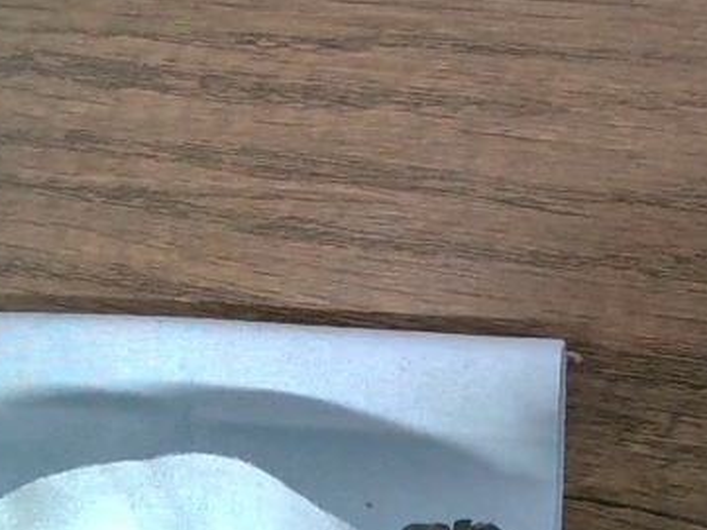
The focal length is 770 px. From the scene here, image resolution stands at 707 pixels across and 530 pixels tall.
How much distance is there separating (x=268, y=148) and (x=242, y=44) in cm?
2.0

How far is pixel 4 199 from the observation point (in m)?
0.15

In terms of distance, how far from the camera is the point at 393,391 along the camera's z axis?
12.2 centimetres

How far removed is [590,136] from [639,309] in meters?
0.03

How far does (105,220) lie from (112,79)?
0.03 meters

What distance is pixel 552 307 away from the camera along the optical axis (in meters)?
0.12

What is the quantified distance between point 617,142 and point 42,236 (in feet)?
0.35

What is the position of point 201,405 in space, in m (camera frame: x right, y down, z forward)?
(-0.026, 0.024, 0.134)

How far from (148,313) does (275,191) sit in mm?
32

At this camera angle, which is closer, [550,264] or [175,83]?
[550,264]

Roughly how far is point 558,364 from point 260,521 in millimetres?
54

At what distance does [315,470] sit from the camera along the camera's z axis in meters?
0.12

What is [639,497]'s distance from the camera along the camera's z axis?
0.366ft

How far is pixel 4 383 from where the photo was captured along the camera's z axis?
0.475 ft

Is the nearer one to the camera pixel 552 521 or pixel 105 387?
pixel 552 521

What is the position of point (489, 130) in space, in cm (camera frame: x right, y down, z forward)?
(2.3, -2.2, 12.5)

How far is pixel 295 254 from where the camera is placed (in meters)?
0.13

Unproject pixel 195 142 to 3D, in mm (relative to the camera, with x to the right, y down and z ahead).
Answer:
(-28, -22, 142)

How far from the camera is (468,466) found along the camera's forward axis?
0.12m

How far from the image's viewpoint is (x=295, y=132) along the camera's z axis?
0.447 ft
